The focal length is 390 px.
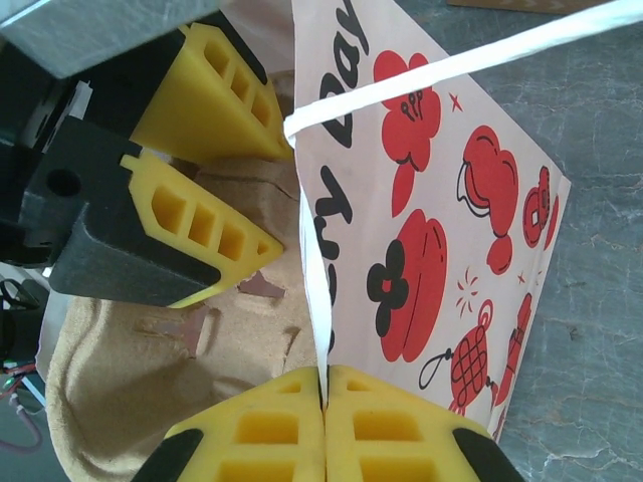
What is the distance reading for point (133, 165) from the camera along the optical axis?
91 millimetres

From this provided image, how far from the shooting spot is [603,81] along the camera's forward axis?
0.320 meters

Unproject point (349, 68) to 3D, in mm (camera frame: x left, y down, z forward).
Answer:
(-6, -45, 104)

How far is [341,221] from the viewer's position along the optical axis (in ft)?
0.332

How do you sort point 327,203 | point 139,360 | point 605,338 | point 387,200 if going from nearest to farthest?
point 327,203, point 387,200, point 139,360, point 605,338

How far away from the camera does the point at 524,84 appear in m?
0.344

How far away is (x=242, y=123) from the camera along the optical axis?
0.132 metres

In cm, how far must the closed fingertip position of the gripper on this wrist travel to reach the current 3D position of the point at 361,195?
5.0

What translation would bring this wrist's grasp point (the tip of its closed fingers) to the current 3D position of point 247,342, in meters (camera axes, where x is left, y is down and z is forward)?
(0.031, 0.006, 0.059)

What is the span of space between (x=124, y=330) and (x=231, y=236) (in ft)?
0.176

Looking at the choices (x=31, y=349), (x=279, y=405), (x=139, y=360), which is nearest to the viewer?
(x=279, y=405)

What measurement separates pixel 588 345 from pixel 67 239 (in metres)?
0.334

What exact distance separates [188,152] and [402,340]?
105 mm

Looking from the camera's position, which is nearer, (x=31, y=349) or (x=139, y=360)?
(x=139, y=360)

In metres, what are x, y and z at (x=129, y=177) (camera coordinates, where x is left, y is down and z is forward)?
(0.045, -0.014, 0.089)

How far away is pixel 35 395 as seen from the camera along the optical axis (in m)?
0.501

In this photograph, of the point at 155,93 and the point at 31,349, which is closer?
the point at 155,93

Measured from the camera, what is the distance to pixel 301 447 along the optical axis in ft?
0.191

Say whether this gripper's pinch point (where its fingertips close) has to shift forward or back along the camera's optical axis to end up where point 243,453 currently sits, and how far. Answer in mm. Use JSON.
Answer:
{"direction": "back", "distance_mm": 36}

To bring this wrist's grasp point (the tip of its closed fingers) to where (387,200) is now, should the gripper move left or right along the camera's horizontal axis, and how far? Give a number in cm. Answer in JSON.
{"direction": "right", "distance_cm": 1.8}

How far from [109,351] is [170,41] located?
0.101 meters

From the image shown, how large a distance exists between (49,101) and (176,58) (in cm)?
4.0

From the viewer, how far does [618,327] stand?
285 mm

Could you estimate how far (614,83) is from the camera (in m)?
0.317

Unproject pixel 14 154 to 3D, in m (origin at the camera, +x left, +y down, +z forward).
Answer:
(0.062, -0.017, 0.077)

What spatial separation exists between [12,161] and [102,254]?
25 mm
